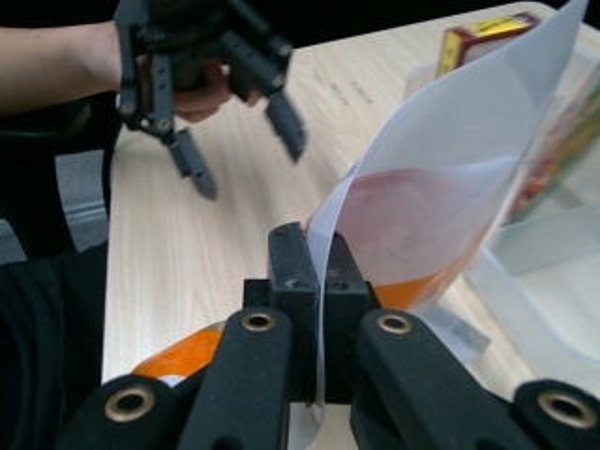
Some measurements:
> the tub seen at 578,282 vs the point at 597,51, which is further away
The point at 597,51 is the more distant one.
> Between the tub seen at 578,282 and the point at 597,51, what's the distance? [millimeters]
Estimated: 344 millimeters.
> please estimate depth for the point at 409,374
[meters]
Maybe 0.059 meters.
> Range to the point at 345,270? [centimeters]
8.5 centimeters.
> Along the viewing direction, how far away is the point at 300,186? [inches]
14.7 inches or so.
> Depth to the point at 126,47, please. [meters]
It's roughly 0.229 meters from the lens.
